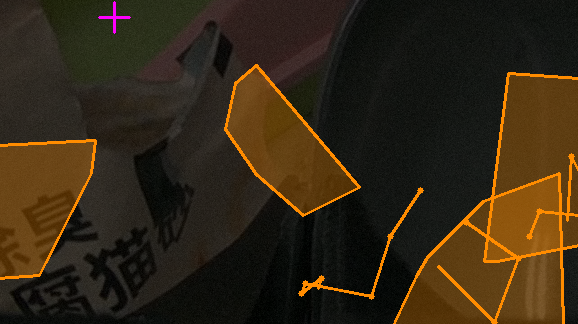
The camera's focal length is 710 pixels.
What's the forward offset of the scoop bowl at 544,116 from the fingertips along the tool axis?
22 mm

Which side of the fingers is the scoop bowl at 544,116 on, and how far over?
52 mm right

